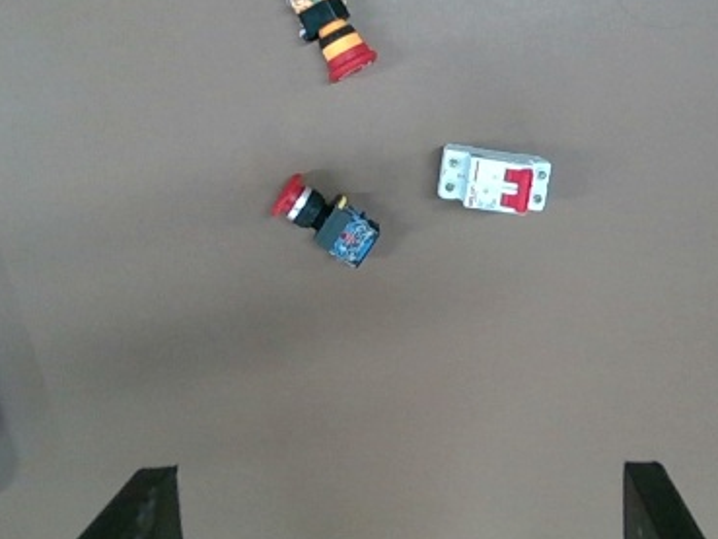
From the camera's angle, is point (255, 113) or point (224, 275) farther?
point (224, 275)

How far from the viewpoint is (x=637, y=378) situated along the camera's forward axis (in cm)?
61.2

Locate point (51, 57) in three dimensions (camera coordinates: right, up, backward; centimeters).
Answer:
(-22.4, 15.7, -57.0)

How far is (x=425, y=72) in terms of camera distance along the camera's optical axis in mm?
554

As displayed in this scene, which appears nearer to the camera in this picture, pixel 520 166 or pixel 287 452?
pixel 520 166

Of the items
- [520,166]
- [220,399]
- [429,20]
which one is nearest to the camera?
[520,166]

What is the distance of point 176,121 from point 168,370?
20.1cm

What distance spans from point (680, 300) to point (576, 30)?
234mm

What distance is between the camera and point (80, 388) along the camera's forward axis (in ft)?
2.12

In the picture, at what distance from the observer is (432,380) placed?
24.57 inches

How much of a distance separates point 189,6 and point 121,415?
1.086 feet

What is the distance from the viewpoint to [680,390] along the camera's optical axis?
0.61 metres

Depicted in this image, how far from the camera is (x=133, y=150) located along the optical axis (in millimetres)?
586

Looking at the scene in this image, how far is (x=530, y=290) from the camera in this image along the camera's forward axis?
1.957 feet

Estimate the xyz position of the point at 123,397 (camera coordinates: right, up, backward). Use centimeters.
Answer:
(-18.8, -10.2, -64.6)

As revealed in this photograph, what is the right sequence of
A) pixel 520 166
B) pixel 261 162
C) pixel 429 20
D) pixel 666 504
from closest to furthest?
pixel 666 504 → pixel 520 166 → pixel 429 20 → pixel 261 162

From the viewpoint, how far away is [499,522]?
0.66 m

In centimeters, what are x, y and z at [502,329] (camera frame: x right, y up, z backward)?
(11.7, -4.8, -60.7)

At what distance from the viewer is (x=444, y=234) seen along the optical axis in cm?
58.8

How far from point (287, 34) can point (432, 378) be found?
29.5cm

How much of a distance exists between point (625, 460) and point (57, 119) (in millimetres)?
531

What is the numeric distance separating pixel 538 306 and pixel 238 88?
0.29 m

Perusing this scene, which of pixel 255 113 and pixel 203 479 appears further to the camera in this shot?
pixel 203 479
